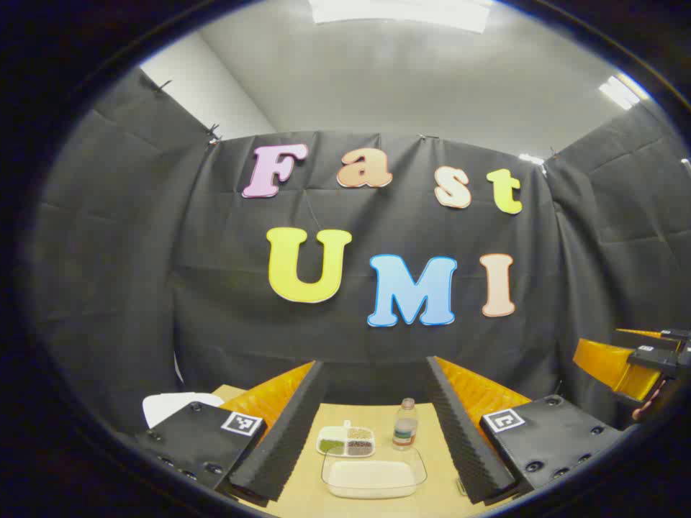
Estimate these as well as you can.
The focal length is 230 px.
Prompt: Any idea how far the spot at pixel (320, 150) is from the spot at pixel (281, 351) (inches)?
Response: 44.2 inches.

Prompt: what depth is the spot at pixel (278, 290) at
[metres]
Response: 0.955 metres.

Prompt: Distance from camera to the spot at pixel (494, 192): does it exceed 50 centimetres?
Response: Yes.

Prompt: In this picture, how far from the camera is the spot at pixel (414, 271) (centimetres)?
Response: 94.8 centimetres.

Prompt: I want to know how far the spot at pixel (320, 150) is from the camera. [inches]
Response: 42.2 inches.

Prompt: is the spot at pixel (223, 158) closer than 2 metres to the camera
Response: Yes.

